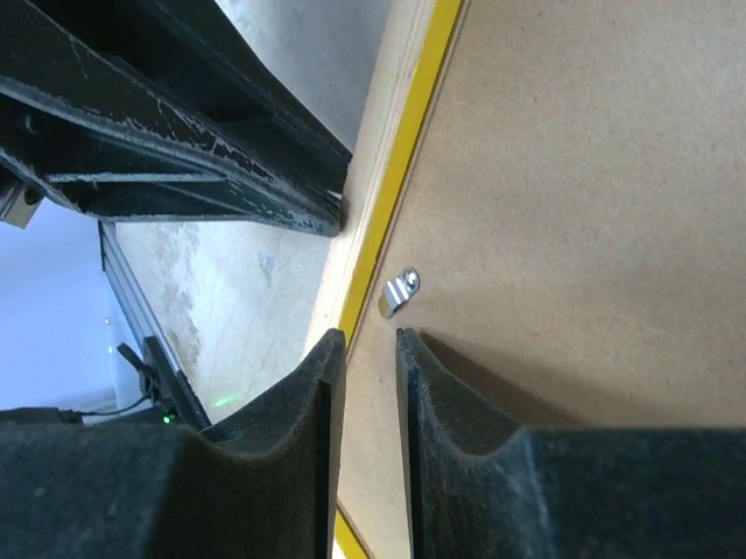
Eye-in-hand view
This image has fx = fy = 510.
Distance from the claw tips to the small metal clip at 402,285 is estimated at 19 millimetres.
